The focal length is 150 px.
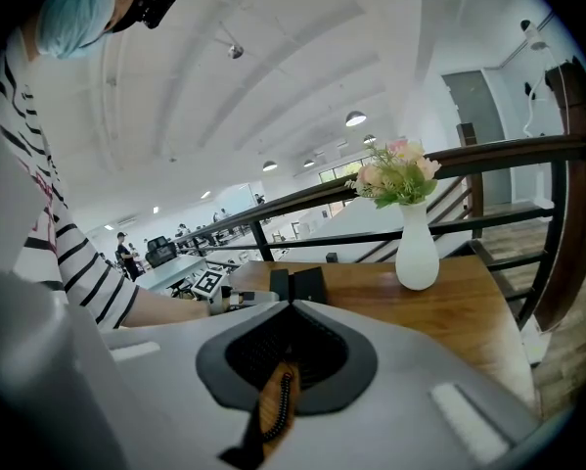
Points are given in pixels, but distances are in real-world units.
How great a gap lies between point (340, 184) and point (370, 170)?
22.7 centimetres

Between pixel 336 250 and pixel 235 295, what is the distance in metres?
2.344

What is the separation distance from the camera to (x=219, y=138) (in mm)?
4013

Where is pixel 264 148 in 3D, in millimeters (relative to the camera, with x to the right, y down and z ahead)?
(-1140, -3493, 5389)

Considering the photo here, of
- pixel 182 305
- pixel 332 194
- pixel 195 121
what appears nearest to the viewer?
pixel 182 305

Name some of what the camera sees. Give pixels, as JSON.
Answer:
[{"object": "coiled cord", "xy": [284, 404]}]

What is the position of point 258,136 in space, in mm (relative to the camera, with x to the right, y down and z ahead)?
(-1224, -3529, 4642)

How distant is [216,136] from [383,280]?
18.011ft

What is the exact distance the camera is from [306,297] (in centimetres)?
32.8

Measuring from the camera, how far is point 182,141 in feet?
10.908

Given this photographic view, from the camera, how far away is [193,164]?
414.9 cm

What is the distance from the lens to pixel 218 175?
478.9 cm

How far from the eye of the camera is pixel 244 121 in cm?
371.5

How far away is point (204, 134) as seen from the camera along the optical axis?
3.547 m

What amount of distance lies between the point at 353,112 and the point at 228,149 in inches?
169.78

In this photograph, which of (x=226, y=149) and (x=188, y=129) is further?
(x=226, y=149)

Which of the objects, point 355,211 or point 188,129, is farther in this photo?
point 188,129

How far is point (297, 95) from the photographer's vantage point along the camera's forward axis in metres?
3.166
